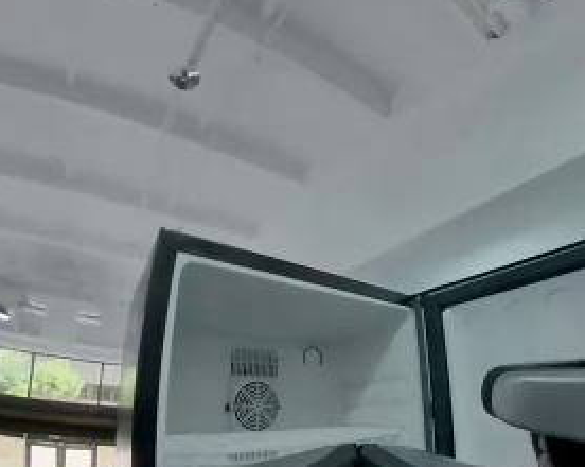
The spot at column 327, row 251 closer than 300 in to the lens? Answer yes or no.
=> yes
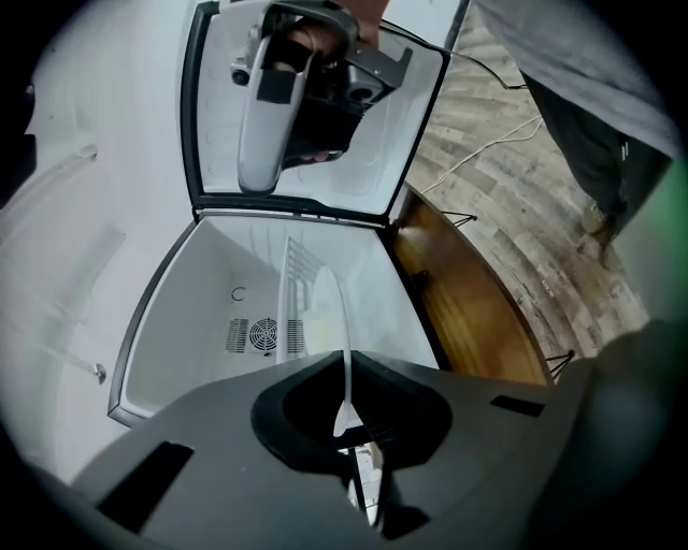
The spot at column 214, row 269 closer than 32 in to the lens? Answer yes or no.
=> yes
